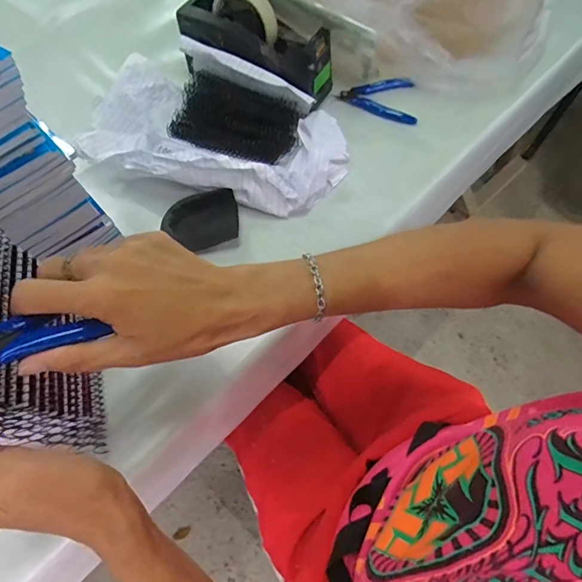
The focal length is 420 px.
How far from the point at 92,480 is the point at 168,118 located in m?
0.462

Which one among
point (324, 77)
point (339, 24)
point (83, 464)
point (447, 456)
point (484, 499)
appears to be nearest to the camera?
point (83, 464)

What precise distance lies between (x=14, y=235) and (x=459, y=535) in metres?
0.411

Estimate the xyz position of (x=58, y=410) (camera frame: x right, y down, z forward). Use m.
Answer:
(-0.185, 0.095, 0.333)

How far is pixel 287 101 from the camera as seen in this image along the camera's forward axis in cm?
55.0

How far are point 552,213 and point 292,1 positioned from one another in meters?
1.500

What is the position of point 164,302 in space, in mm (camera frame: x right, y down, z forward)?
(-77, 7, 255)

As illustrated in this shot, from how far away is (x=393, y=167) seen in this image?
542 millimetres

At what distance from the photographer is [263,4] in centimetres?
50.8

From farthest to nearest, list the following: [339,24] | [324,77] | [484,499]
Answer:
[324,77] → [339,24] → [484,499]

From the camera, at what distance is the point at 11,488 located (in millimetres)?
224

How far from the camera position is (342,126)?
0.548 m

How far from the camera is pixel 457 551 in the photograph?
10.13 inches

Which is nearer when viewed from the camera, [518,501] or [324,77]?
[518,501]

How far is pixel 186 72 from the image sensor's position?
1.982ft

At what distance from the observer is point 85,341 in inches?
9.92

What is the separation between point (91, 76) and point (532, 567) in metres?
0.752

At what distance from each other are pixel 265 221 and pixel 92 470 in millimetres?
326

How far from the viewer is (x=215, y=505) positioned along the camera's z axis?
1085mm

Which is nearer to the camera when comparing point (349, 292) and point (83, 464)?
point (83, 464)

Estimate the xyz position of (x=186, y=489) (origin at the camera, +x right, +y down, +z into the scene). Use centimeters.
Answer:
(-27.3, 52.0, 109.4)

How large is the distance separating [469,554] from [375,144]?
0.458 meters

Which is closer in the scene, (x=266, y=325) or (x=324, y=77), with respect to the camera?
(x=266, y=325)
